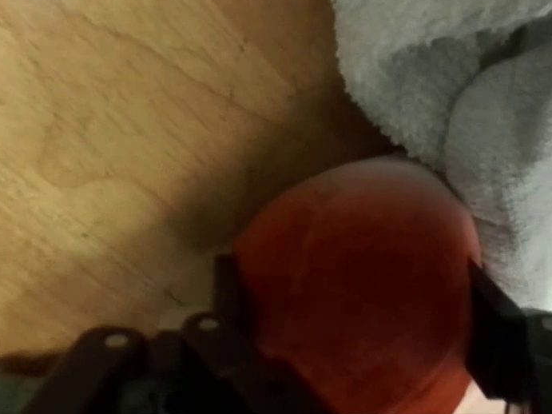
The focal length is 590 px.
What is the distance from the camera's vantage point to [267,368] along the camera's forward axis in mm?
100

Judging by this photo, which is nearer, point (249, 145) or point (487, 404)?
point (249, 145)

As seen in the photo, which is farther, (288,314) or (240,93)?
(240,93)

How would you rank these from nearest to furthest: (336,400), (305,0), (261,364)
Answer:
(261,364), (336,400), (305,0)

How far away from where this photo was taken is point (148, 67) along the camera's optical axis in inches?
6.32

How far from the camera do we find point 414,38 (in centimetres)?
12.8

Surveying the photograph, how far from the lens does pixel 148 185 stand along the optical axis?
175mm

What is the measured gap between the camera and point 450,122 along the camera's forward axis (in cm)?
15.3

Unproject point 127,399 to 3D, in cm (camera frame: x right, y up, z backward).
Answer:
(-2.8, -3.6, -10.8)

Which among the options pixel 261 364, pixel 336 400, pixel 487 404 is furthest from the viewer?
pixel 487 404

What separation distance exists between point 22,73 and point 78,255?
2.30 inches

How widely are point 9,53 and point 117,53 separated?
28mm

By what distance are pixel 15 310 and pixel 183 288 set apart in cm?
5.5

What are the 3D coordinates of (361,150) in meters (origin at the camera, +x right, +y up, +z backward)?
(0.026, 0.017, -0.182)

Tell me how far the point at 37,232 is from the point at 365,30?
11.3 cm

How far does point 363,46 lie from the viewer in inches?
5.22

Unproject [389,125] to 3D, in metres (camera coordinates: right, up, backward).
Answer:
(0.028, 0.021, -0.150)

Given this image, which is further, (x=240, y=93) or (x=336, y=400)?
(x=240, y=93)

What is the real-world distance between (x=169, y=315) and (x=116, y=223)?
0.127 ft

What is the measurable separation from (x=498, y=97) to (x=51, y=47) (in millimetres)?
116

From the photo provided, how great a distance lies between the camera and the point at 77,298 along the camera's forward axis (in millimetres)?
188

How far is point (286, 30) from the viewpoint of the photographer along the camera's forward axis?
0.16 metres

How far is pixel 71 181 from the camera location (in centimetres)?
17.1
